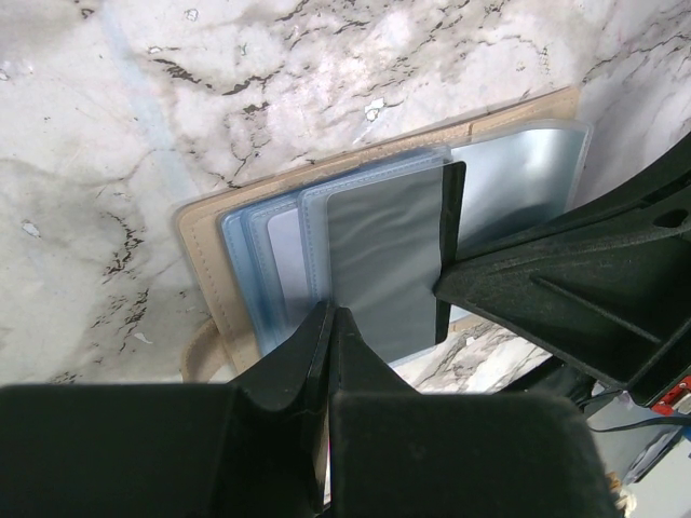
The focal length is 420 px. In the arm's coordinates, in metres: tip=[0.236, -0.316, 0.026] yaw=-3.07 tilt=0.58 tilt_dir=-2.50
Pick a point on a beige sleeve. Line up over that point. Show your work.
Beige sleeve: pixel (200, 247)
Spot straight below the gripper: (314, 297)
Gap right in the picture ≈ -0.037 m
Gap up in the picture ≈ 0.033 m
Picture right, in the arm's axes = (cos(yaw), sin(yaw)) = (cos(-3.07), sin(-3.07)) = (-0.997, -0.072)
Picture up, in the arm's axes = (-sin(yaw), cos(yaw)) = (0.072, -0.997)
Move = gap right × picture right + gap up × picture up = -0.037 × (-0.997, -0.072) + 0.033 × (0.072, -0.997) = (0.039, -0.030) m
New position = tip + move = (0.236, -0.316) + (0.039, -0.030) = (0.275, -0.346) m
Distance to move = √(0.039² + (-0.030)²) = 0.049 m
Already lined up (within 0.02 m)? 0.049 ≥ 0.02, so no
